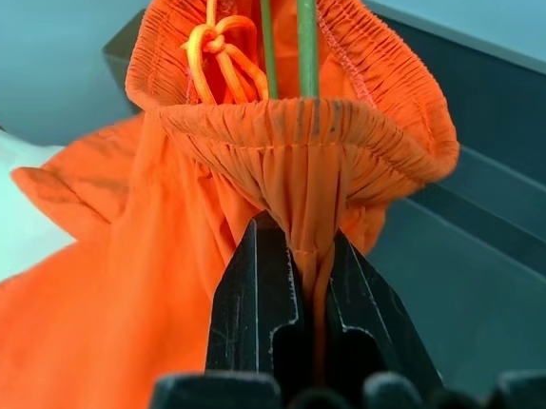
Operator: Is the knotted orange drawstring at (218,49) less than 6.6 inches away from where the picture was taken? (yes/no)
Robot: Yes.
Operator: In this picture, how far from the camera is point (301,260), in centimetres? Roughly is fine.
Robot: Approx. 7 centimetres.
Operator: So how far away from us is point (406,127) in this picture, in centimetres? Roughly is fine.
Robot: Approx. 11 centimetres.
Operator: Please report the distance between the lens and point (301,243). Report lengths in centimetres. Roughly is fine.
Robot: Approx. 7 centimetres.
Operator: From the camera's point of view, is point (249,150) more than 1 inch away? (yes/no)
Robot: Yes.
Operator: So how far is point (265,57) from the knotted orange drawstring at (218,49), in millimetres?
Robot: Approx. 17 millimetres.
